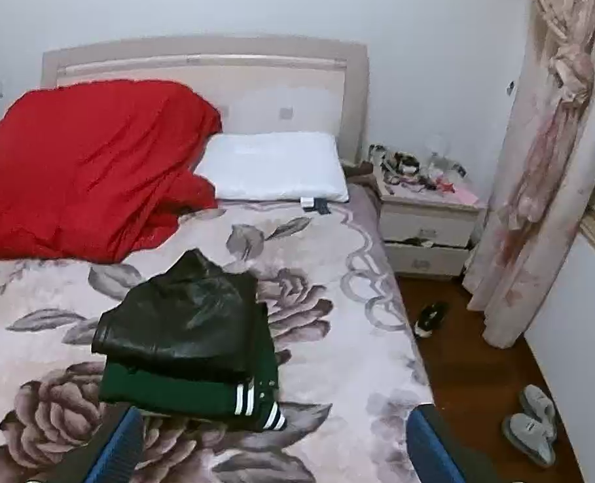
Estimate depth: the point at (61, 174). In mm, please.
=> Maybe 1123 mm.
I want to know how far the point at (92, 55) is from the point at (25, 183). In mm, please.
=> Looks like 702 mm.
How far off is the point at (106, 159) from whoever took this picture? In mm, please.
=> It's about 1174 mm away.
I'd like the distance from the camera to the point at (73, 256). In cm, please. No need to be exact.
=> Around 109 cm.
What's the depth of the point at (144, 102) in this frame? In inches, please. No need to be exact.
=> 52 in, roughly.
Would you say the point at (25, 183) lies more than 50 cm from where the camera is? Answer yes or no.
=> yes
